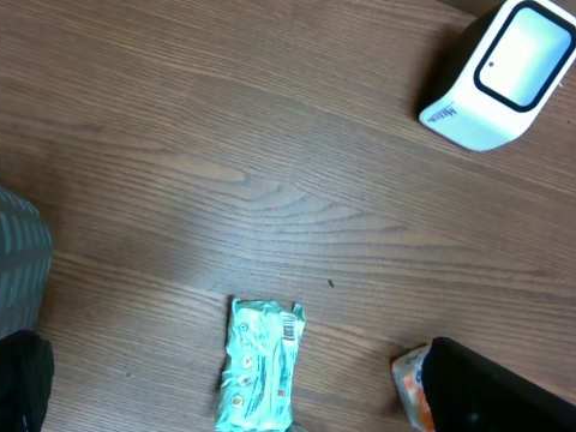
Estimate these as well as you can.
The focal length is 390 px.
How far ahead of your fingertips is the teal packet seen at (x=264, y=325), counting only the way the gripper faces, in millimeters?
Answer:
217 mm
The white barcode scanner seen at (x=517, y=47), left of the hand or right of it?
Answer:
right
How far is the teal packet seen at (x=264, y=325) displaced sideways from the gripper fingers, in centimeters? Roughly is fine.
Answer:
3 cm to the right
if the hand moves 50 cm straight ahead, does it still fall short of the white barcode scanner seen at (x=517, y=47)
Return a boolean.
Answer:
false
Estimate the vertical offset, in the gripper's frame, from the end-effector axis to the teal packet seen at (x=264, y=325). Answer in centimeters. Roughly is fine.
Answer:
18 cm down
